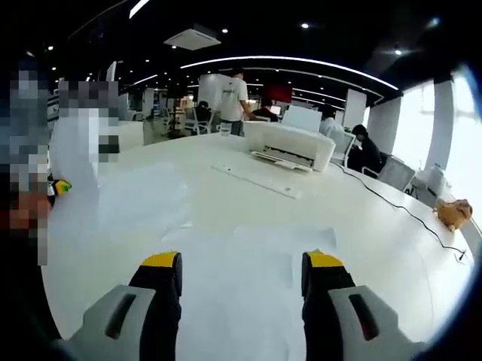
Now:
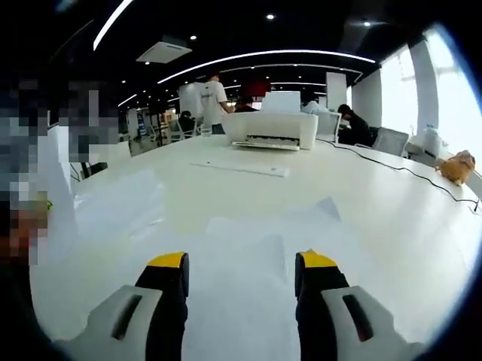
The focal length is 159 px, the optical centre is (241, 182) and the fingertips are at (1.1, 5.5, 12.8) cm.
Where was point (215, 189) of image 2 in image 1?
[235, 201]
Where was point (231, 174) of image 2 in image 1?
[249, 187]
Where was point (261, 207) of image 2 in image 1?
[274, 227]
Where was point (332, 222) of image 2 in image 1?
[329, 248]
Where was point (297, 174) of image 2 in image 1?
[307, 197]
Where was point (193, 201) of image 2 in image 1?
[216, 210]
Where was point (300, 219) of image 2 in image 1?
[305, 242]
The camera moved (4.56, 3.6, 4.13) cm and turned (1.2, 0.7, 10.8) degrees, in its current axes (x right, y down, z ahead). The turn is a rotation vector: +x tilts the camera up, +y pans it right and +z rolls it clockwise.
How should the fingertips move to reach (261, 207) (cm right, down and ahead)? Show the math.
Match in image 1: (274, 227)
Lens distortion: too large to triangulate
Depth ≈ 24.4 cm
Right of the camera = (x - centre x) × depth / focal length = (261 - 241) × 24.4 / 159 = 3.1 cm
Down from the camera = (y - centre y) × depth / focal length = (207 - 182) × 24.4 / 159 = 3.8 cm
From the fingertips = (right, down, depth) - fingertips = (3.1, 3.8, 24.4) - (1.1, 5.5, 12.8) = (2.0, -1.7, 11.6) cm
Would the fingertips close on that exact spot? no
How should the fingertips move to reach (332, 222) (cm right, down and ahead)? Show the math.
Match in image 1: (329, 248)
Lens distortion: too large to triangulate
Depth ≈ 19.5 cm
Right of the camera ≈ 13.0 cm
Down from the camera ≈ 5.6 cm
From the fingertips = (right, down, depth) - fingertips = (13.0, 5.6, 19.5) - (1.1, 5.5, 12.8) = (11.9, 0.1, 6.7) cm
Would the fingertips close on that exact spot? no
